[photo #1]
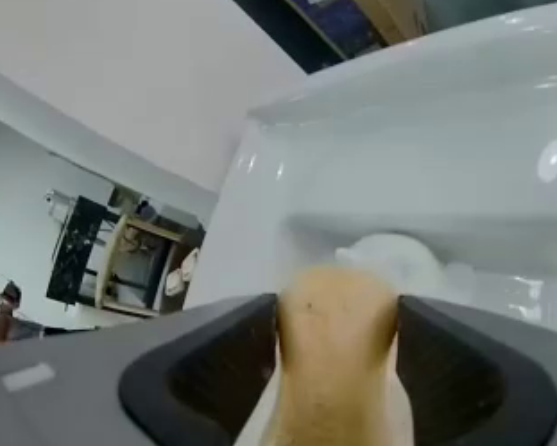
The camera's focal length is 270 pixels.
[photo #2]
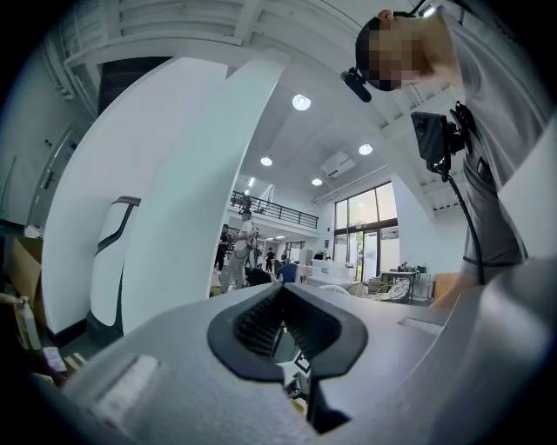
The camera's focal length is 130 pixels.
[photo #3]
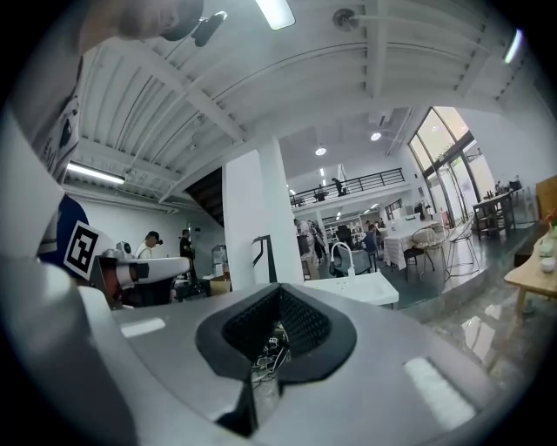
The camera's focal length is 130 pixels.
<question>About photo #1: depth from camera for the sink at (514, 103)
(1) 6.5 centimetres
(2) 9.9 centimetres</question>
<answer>2</answer>
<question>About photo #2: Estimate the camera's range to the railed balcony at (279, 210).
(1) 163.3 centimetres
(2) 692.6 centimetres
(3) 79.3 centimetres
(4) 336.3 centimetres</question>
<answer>2</answer>
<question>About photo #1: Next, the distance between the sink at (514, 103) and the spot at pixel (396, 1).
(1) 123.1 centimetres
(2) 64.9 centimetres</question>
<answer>2</answer>
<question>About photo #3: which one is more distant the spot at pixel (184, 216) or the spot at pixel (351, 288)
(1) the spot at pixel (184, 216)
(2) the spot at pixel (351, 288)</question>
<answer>1</answer>
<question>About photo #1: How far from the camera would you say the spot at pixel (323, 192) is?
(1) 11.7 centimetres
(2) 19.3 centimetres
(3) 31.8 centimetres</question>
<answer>2</answer>
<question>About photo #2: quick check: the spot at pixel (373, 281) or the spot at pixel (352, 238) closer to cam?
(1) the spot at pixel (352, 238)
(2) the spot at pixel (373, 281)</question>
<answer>2</answer>
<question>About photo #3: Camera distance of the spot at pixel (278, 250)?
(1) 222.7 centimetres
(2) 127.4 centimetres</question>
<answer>2</answer>
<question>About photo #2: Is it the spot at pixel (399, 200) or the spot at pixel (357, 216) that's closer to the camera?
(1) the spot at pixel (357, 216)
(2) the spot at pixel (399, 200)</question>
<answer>2</answer>
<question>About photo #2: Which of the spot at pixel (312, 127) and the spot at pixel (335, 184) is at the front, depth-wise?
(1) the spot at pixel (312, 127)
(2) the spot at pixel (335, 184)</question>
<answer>1</answer>
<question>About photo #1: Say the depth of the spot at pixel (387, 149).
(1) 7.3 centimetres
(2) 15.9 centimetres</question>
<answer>2</answer>
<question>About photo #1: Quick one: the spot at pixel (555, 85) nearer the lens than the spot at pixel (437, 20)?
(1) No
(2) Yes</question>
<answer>2</answer>
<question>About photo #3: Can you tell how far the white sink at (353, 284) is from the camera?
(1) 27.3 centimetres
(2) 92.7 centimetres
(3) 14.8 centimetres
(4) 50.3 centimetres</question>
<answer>2</answer>
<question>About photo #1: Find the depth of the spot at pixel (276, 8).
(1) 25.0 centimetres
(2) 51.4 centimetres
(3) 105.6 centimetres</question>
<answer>2</answer>
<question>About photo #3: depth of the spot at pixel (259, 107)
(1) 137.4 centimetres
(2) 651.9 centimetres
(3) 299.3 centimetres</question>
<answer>1</answer>
